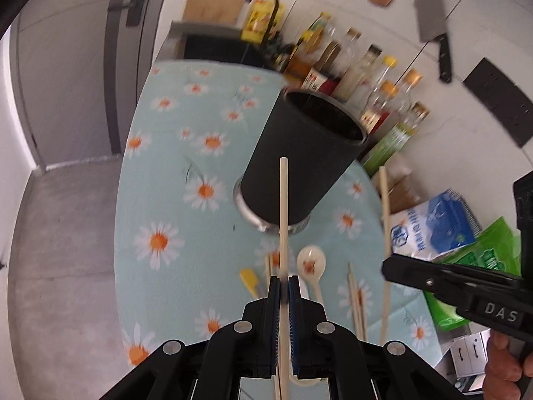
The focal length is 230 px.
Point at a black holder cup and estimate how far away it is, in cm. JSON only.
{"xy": [303, 164], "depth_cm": 21.4}
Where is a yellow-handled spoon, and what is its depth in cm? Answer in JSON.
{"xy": [249, 280], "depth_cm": 25.4}
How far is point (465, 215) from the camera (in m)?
0.316
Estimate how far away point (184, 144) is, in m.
0.326
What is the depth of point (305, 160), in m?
0.210
